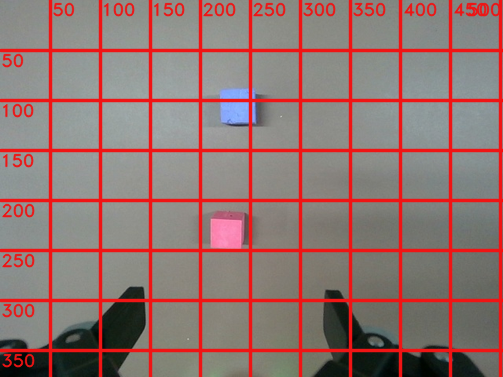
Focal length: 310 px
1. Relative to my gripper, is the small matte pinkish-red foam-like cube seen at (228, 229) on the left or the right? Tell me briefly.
Left, that's it.
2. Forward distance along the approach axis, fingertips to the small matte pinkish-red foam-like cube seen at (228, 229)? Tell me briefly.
414 mm from the fingertips.
